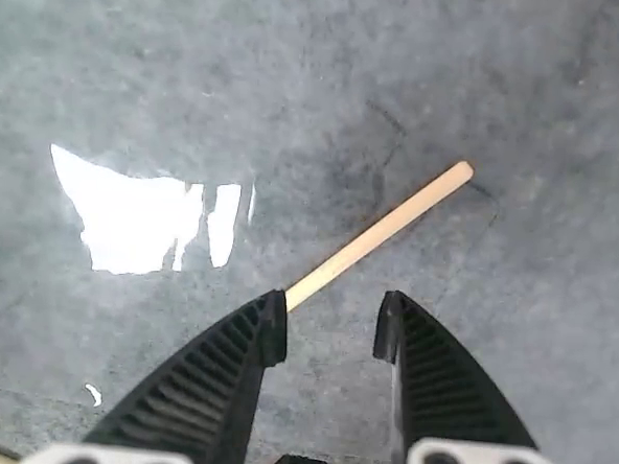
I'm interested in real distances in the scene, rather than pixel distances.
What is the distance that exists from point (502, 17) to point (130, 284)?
13.4cm

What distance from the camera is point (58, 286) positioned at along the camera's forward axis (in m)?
0.155

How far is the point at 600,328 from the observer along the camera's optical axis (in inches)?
6.05

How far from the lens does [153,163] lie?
0.455ft

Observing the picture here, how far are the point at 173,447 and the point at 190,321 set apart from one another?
8.1 cm

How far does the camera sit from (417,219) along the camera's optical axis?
0.142 m

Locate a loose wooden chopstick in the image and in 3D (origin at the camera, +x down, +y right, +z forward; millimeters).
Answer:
[385,227], at (-1, 23, 142)

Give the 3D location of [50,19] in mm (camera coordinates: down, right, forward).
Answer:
(-55, -67, 125)

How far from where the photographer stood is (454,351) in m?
0.101

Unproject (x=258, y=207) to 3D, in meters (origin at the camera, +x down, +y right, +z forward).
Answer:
(-0.007, -0.015, 0.143)

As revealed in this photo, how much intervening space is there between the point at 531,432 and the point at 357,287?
88 mm

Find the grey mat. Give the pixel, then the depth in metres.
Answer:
[525,74], 0.125 metres

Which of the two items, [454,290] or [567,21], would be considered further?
[454,290]

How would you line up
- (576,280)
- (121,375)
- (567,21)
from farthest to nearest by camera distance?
(121,375), (576,280), (567,21)

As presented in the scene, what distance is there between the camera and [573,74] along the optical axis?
0.410ft

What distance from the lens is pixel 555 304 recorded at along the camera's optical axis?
151 millimetres

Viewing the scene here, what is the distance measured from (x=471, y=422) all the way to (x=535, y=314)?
0.083m

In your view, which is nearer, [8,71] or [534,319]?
[8,71]

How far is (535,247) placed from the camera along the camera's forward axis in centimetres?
14.4
